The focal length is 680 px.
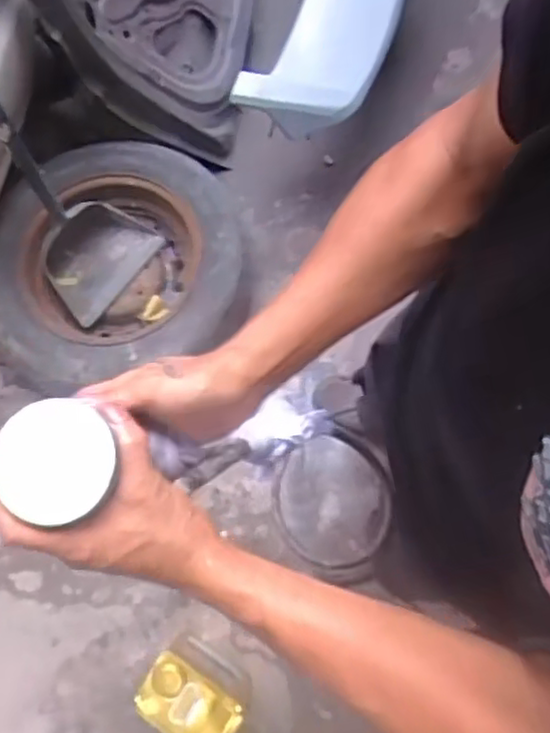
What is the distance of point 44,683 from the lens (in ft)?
4.490

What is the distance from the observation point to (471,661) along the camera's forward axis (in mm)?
425

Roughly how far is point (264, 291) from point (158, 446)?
3.306ft

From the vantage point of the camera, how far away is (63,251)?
1.438 m

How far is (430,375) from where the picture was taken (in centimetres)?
44.6

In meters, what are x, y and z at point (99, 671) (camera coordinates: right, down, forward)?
(-0.345, 0.588, 1.365)

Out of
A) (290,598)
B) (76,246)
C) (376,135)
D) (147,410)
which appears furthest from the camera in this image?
(376,135)

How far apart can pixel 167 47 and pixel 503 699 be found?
138.9 cm

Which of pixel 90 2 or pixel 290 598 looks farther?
pixel 90 2

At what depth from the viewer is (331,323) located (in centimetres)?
50.2

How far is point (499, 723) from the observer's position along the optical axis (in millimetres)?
393

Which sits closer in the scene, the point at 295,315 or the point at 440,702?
the point at 440,702

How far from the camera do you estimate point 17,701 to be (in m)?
1.356

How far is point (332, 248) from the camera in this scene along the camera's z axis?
1.586 ft

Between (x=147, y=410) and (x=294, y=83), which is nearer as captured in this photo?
(x=147, y=410)

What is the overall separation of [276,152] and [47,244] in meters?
0.620

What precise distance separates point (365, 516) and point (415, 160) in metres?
1.089

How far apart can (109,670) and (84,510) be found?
1.061 meters

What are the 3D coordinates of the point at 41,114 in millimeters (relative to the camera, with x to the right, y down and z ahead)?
(-540, -584, 1480)

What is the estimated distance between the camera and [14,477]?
44.0 cm

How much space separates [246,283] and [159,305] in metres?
0.196

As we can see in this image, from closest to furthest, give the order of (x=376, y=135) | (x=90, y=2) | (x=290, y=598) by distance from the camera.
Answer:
(x=290, y=598) < (x=90, y=2) < (x=376, y=135)

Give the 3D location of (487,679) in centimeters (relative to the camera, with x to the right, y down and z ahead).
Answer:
(11.8, 17.4, 41.4)
